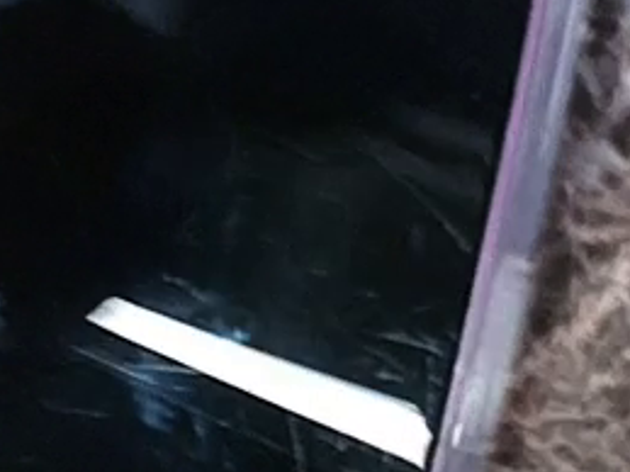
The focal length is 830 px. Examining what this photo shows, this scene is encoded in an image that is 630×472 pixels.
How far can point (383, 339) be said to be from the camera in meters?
0.092

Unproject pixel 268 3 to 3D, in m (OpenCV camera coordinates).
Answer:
(-0.005, -0.027, 0.094)

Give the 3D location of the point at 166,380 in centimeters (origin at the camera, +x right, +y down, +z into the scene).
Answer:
(-1.9, 1.8, 10.2)

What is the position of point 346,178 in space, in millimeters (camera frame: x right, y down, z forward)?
(3, -6, 92)

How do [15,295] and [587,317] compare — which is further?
[15,295]

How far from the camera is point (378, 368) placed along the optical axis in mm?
93

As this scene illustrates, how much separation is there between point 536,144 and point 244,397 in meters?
0.045

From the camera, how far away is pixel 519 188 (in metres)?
0.087

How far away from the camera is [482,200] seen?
0.288 ft

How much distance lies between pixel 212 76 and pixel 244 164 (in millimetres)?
11

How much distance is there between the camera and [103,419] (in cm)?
10.6

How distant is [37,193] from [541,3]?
0.222 ft

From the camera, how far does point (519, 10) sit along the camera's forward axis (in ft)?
0.278

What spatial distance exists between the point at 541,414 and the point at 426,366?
14 mm

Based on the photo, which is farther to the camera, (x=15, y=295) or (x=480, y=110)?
(x=15, y=295)

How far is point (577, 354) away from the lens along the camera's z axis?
88 mm

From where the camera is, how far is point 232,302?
0.098 meters

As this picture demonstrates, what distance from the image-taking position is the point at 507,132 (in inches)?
3.40
